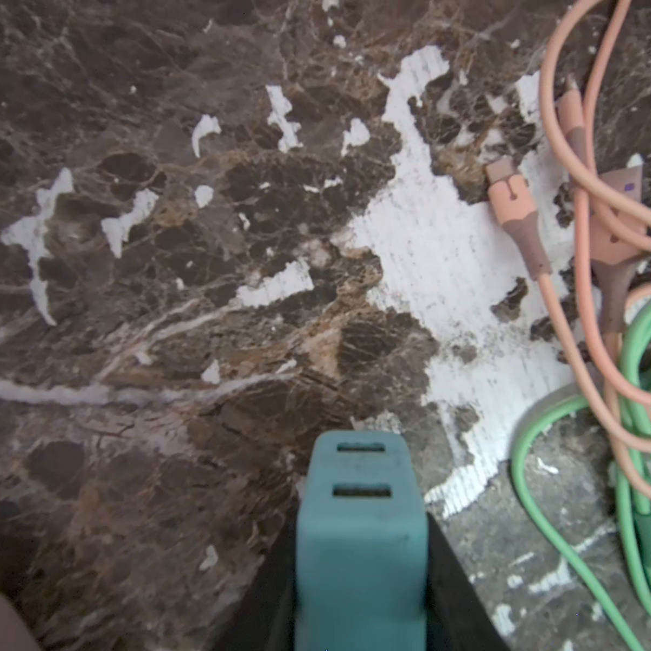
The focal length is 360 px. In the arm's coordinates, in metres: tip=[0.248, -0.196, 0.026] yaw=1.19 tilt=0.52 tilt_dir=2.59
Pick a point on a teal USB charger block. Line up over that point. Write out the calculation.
Teal USB charger block: pixel (363, 530)
Where the gripper would land: (361, 529)
Offset right in the image ≈ -0.002 m
Offset up in the image ≈ 0.012 m
Image right, in the arm's axes = (cos(yaw), sin(yaw)) = (cos(1.19), sin(1.19)) = (0.372, 0.928)
Image up, in the arm's axes = (-sin(yaw), cos(yaw)) = (-0.928, 0.372)
Move = offset right × image right + offset up × image up = -0.002 × (0.372, 0.928) + 0.012 × (-0.928, 0.372) = (-0.012, 0.003) m
New position = tip + move = (0.248, -0.196) + (-0.012, 0.003) = (0.236, -0.193) m
Length of the move = √((-0.012)² + 0.003²) = 0.012 m
Lined up before moving (within 0.02 m)? 0.012 < 0.02, so yes
